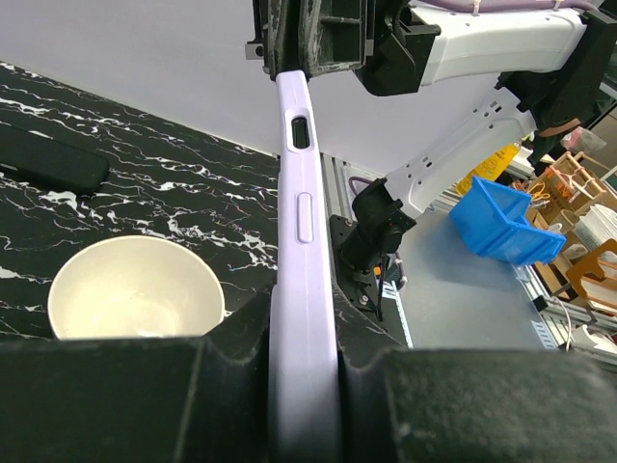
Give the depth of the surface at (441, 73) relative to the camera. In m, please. Close to 0.352 meters.
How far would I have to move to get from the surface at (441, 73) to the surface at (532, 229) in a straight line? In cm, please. Roughly 58.6 centimeters in a straight line.
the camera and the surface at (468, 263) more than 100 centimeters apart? Nope
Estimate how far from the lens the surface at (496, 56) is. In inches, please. Around 14.4 inches.
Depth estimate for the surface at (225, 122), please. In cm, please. Around 74.4 centimeters.
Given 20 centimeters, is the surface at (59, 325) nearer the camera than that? Nope
